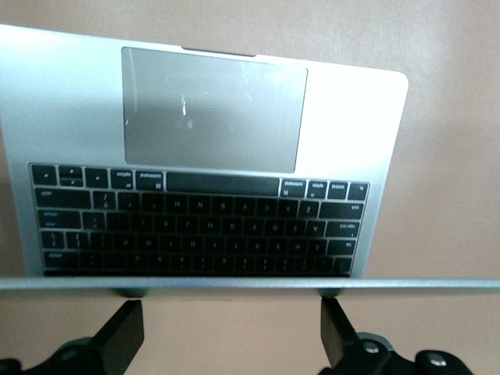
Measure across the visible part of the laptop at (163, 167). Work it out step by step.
Actual size ≈ 30.3 cm
Opposite edges: (5, 149), (382, 193)
Apparent size = √((382 − 5)² + (193 − 149)²) = 380 px
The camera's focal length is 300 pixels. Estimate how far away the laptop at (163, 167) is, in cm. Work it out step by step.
Distance = focal length × actual size ÷ apparent size = 300 × 30.3 ÷ 380 = 23.9 cm
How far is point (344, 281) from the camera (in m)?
0.197
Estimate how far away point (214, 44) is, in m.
0.221
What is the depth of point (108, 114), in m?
0.221
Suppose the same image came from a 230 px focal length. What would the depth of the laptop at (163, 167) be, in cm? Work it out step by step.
Distance = focal length × actual size ÷ apparent size = 230 × 30.3 ÷ 380 = 18.3 cm
